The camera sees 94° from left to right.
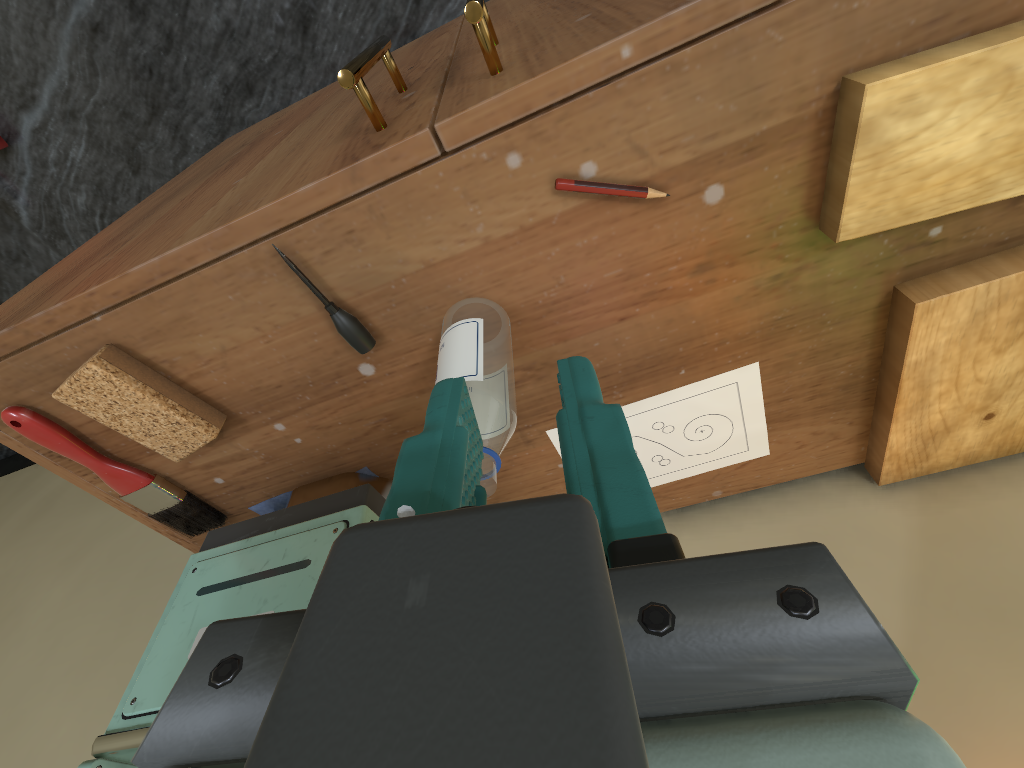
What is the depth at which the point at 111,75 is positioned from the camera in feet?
3.065

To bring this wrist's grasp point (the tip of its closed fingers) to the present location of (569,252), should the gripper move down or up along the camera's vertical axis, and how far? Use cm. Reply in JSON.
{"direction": "up", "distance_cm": 10.5}

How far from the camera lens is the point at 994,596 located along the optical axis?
17.11 inches

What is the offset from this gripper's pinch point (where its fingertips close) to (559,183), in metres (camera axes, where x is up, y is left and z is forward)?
(0.139, -0.029, 0.159)

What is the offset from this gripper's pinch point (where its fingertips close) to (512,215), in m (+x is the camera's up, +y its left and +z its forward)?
(0.125, 0.002, 0.179)

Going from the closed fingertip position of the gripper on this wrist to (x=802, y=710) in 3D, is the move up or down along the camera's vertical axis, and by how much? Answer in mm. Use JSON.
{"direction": "down", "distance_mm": 29}

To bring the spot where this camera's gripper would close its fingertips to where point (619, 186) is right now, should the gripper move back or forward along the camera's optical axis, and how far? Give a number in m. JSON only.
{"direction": "forward", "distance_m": 0.164}

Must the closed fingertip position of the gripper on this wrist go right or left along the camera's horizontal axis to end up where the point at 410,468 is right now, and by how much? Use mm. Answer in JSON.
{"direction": "left", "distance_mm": 27}

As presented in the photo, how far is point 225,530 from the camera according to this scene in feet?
1.583

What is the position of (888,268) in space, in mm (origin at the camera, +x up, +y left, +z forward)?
(91, -298, 379)

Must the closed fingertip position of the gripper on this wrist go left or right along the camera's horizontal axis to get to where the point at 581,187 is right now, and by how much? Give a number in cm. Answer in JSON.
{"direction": "right", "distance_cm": 4.4}

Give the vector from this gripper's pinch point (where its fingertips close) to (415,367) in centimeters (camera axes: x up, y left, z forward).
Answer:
(2.1, 8.8, 26.8)

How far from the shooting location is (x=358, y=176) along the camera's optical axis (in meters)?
0.317

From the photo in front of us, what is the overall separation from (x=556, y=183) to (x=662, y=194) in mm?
74

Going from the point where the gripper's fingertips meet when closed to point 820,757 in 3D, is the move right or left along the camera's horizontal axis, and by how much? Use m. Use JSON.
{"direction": "right", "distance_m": 0.028}

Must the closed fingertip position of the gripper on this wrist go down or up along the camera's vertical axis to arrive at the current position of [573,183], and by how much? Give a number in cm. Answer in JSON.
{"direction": "up", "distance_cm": 13.9}

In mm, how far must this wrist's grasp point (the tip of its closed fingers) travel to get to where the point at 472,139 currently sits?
220

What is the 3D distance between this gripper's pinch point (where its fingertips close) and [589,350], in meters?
0.274
